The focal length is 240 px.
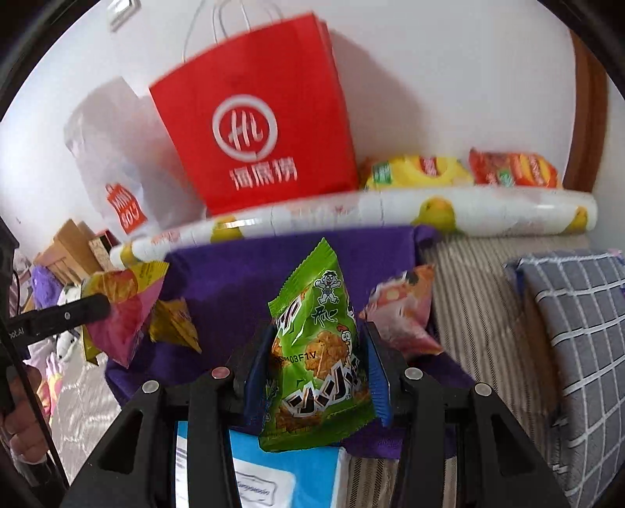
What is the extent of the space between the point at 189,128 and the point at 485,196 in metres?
0.366

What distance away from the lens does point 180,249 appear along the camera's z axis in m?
0.308

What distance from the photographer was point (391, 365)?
0.081 m

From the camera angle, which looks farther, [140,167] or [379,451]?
[140,167]

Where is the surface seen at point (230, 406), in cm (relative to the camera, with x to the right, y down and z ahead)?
(-2.8, 4.5, 6.4)

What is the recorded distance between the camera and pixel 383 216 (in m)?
0.242

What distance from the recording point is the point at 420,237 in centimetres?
21.7

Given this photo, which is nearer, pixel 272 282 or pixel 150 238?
pixel 272 282

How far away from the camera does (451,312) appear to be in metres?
0.200

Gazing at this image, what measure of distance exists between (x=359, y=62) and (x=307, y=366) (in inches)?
14.43

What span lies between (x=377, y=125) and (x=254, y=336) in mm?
349

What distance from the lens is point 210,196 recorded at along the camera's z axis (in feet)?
1.063

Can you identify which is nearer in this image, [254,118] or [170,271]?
[254,118]

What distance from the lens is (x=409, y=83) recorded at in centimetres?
25.6

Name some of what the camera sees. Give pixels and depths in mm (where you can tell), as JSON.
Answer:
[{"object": "green snack packet", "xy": [316, 352], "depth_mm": 85}, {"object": "checked pillow", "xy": [578, 332]}, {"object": "pink packet", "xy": [407, 308], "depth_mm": 141}, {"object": "purple cloth", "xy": [234, 280], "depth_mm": 284}, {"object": "blue box", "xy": [296, 477]}]

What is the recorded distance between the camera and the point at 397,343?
0.442 ft

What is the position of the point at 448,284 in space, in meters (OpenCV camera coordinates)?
(0.134, 0.019, 0.221)

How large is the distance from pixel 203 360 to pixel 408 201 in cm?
26.8
